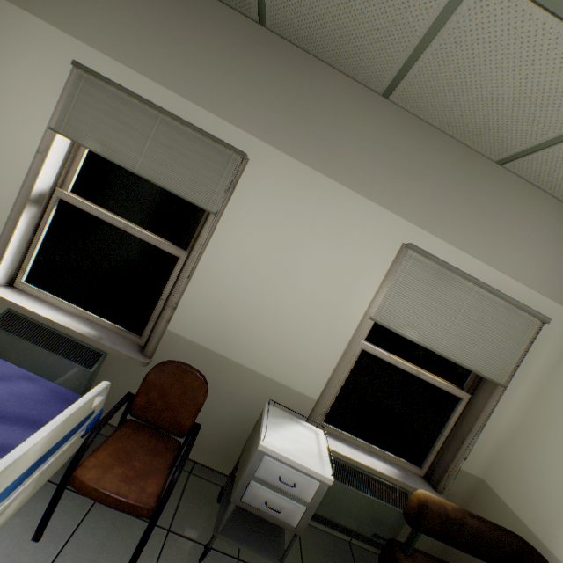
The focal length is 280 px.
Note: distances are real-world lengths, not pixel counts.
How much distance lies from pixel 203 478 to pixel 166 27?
3.43 meters

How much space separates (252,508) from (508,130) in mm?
2857

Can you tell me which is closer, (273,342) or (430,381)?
(273,342)

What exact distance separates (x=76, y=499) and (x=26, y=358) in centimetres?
103

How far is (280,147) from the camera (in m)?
2.10

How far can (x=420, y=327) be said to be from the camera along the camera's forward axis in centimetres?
224

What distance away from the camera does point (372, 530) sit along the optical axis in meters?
2.30

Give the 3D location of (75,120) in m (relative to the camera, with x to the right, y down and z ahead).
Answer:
(-1.45, -1.13, 1.98)

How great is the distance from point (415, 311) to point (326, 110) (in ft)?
5.50

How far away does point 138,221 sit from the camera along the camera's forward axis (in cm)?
228

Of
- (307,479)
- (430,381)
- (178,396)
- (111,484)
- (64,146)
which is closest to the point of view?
(111,484)

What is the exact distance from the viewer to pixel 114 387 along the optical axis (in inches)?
87.9

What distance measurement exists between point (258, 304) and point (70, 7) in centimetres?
245

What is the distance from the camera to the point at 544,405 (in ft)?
7.48

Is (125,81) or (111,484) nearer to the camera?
(111,484)

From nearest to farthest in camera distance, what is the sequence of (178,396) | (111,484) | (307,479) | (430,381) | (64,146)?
(111,484) < (307,479) < (178,396) < (64,146) < (430,381)

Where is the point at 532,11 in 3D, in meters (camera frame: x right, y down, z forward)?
(1.05, -1.12, 1.17)

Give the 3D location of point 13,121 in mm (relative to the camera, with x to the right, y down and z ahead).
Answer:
(-1911, -1139, 2008)

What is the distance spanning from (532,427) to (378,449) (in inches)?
48.5

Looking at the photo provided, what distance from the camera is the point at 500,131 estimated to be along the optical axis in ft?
6.03

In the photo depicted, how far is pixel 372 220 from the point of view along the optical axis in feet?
7.14

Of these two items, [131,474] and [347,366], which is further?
[347,366]

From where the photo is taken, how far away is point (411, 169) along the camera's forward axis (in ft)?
7.05
